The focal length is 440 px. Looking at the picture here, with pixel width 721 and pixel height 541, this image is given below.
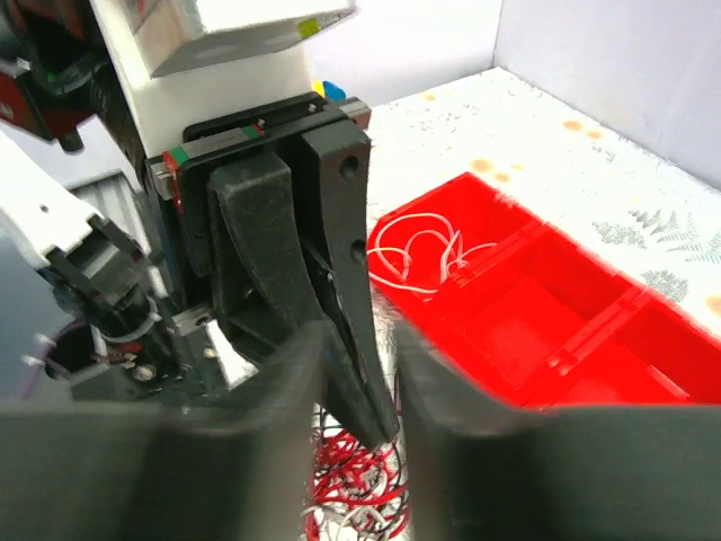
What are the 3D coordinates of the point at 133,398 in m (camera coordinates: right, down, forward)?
(-0.237, 0.128, 0.458)

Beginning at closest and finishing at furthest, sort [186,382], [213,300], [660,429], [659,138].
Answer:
[660,429] → [213,300] → [186,382] → [659,138]

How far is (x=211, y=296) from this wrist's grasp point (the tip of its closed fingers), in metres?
0.077

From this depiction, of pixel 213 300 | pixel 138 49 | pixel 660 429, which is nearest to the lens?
pixel 660 429

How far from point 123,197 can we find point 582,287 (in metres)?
0.658

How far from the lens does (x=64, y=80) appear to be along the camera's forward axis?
188 mm

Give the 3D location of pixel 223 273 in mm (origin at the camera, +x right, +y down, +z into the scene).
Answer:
(-49, -1, 157)

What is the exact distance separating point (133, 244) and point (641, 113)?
73.8 cm

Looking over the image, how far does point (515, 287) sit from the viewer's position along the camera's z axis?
0.523 metres

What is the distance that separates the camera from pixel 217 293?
0.168 meters

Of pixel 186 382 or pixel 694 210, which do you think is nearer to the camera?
pixel 186 382

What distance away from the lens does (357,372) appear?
0.552 ft

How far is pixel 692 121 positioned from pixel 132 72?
29.47 inches

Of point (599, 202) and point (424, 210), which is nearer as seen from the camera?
point (424, 210)

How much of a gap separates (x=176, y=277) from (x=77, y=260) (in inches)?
11.27

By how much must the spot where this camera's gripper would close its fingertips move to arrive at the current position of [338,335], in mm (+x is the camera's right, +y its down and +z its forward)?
(-7, 3, 13)

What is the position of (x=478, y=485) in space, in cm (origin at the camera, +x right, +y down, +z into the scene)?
(1.3, 2.4, 4.9)

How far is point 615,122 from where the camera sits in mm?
724

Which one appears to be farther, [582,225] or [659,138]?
[659,138]

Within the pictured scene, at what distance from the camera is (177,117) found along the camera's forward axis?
0.417 feet

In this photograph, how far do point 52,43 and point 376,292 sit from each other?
400mm

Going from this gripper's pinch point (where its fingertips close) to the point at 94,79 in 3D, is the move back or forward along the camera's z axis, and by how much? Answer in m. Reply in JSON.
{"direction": "forward", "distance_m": 0.036}

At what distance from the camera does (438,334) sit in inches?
17.70

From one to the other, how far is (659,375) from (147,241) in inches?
25.32

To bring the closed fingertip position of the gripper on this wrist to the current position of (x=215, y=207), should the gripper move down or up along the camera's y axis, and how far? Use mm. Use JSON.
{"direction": "up", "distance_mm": 39}

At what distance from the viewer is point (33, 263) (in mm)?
387

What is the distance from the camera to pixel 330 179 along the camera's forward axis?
0.139 m
